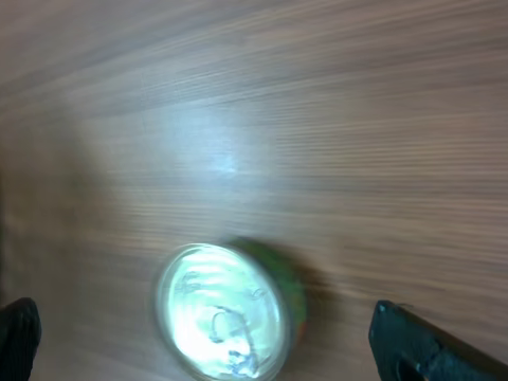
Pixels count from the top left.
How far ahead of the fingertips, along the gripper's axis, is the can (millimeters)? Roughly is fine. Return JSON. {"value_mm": 58}
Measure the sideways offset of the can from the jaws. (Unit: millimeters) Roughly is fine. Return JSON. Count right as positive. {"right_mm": 13}
